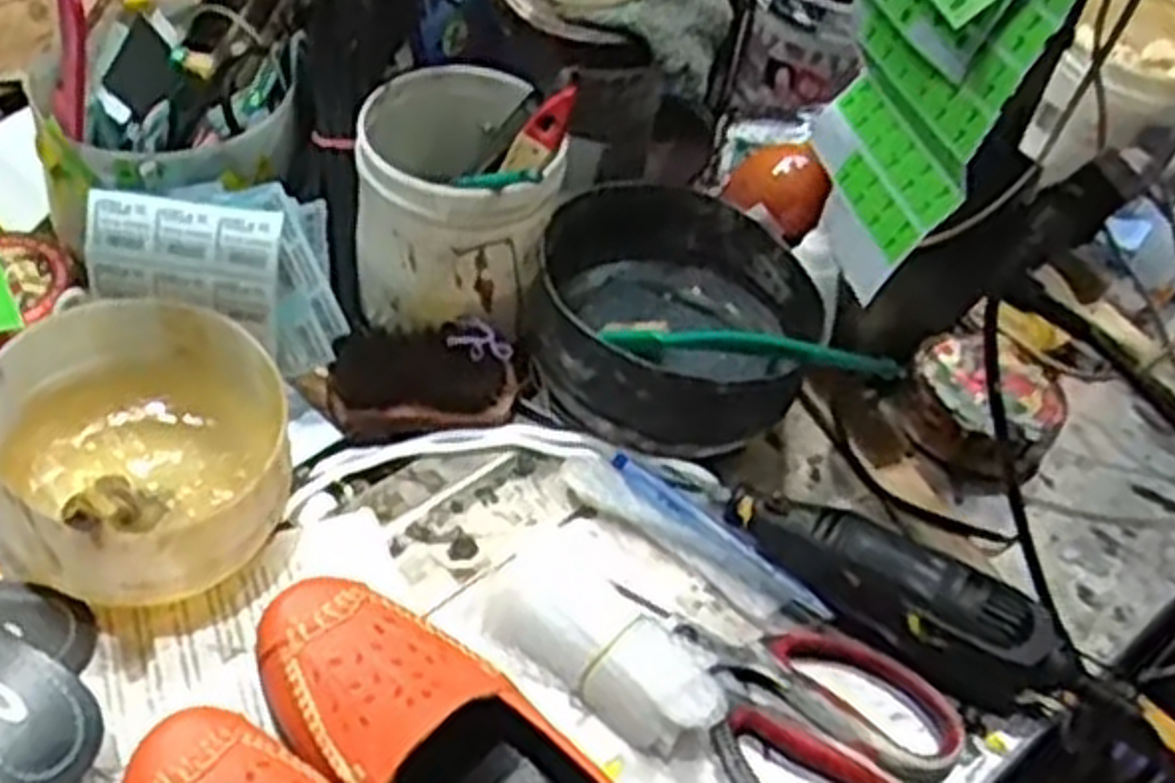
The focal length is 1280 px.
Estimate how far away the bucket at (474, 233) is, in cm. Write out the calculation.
Edge pixels: (456, 65), (456, 320)
True size ~ 14.5 cm
Size in the image = 320 - 65 = 255 px
Distance from the camera = focal length * true size / size in the image = 1280 * 14.5 / 255 = 72.8 cm
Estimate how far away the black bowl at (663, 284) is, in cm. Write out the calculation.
Edge pixels: (524, 317), (826, 317)
True size ~ 17.0 cm
Size in the image = 826 - 524 = 302 px
Distance from the camera = focal length * true size / size in the image = 1280 * 17.0 / 302 = 72.1 cm
